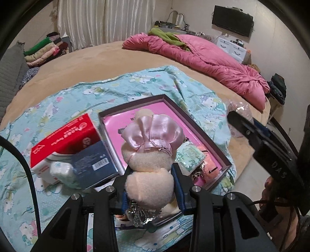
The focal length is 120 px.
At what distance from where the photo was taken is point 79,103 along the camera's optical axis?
37.3 cm

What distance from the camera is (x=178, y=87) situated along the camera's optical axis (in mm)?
467

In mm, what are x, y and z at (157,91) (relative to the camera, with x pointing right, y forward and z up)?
(16, 450, 175)

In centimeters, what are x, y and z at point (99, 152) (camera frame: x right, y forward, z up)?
(-9.7, 19.7, -2.9)

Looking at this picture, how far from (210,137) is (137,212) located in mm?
303

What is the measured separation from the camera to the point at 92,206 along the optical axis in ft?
0.20

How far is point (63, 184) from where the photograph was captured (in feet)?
0.66

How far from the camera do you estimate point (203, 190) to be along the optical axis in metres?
0.07

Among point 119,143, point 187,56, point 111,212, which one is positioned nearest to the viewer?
point 111,212

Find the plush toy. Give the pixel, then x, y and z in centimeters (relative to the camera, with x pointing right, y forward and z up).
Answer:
(149, 155), at (-0.4, 10.0, -1.7)

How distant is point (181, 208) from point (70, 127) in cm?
24.2

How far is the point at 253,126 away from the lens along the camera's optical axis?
0.10m

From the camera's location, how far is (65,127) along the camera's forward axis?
20.4cm

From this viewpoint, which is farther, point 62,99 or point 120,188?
point 62,99

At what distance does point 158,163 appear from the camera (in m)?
0.10

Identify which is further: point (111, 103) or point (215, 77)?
point (215, 77)

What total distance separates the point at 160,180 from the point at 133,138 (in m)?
0.04

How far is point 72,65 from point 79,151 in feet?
2.81
